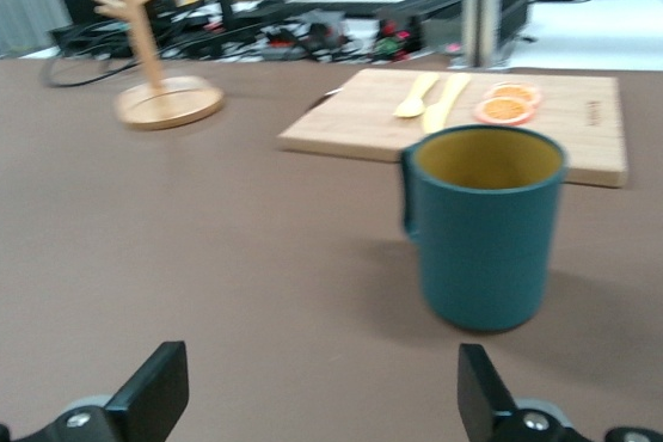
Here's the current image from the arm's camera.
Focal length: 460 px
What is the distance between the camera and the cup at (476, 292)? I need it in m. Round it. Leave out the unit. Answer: 0.26
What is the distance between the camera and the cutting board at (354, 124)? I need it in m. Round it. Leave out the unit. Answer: 0.51
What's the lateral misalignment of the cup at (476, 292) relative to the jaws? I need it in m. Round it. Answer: right by 0.08
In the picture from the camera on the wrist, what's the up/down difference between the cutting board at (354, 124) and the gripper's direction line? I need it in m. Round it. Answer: up by 0.11
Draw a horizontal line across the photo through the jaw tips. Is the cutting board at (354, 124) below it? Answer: no
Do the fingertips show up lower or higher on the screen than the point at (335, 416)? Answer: higher
